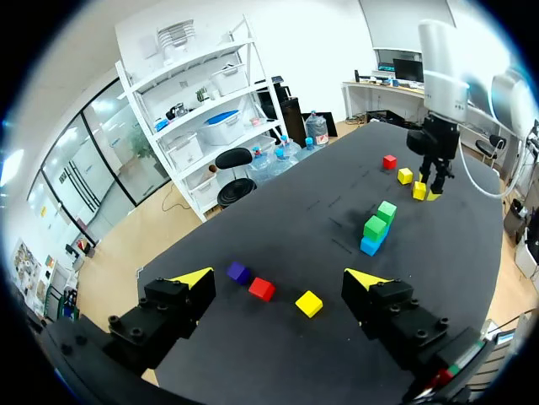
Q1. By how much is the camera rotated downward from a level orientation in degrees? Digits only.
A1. 39

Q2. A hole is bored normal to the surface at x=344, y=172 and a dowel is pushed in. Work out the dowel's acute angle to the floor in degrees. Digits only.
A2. 90

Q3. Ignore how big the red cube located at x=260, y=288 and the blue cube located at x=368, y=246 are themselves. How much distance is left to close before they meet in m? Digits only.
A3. 0.17

